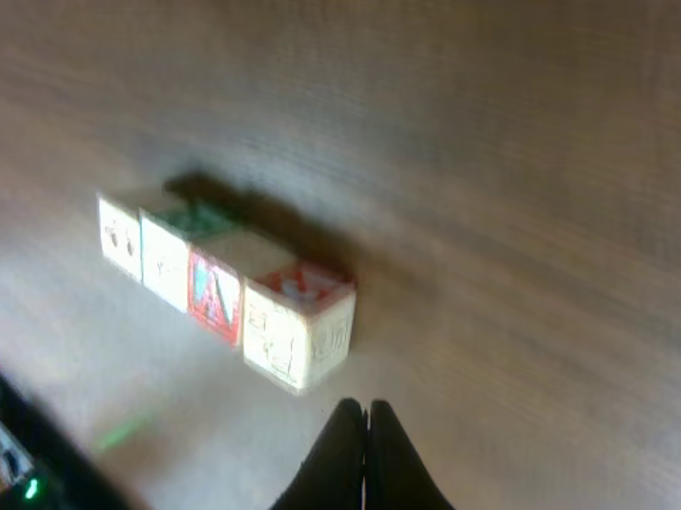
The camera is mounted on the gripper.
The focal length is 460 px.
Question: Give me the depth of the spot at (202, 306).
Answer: 18.1 centimetres

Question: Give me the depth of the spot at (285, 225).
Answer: 18.5 centimetres

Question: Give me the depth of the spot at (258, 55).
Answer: 16.9 centimetres

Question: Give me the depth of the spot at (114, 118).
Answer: 23.6 centimetres

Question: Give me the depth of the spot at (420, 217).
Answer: 14.8 centimetres

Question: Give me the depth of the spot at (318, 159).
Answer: 16.6 centimetres

